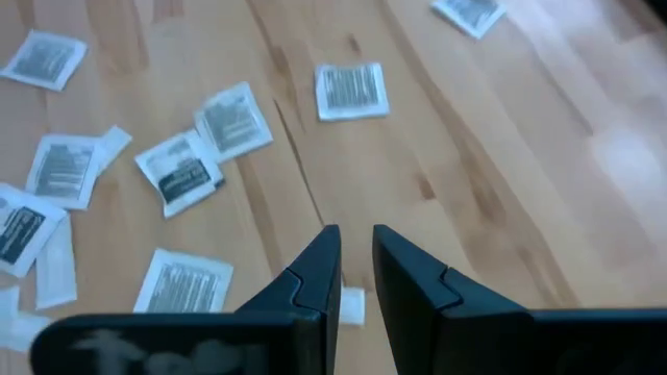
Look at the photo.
Q1. Depth to the white square packet @ (45, 61), please. [millimetres]
A1. 287 mm.

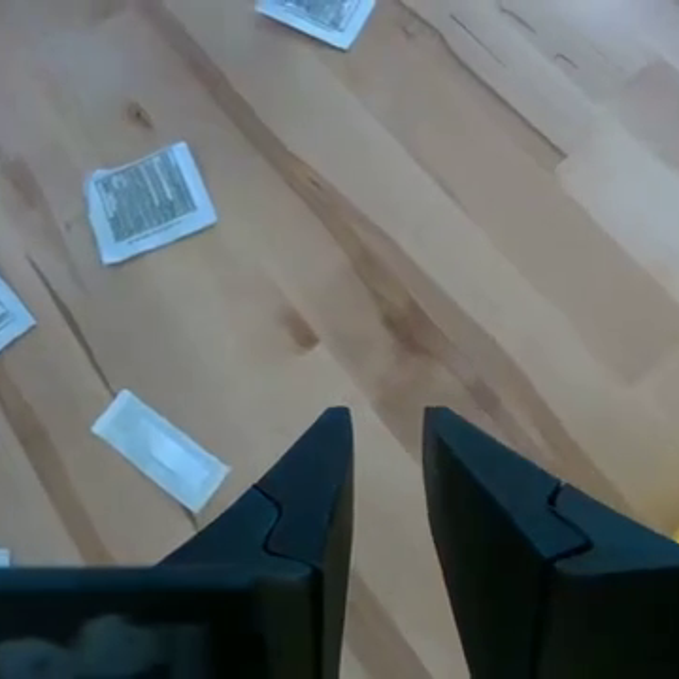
Q2. Depth to the plain white packet @ (153, 444), please. [millimetres]
A2. 259 mm.

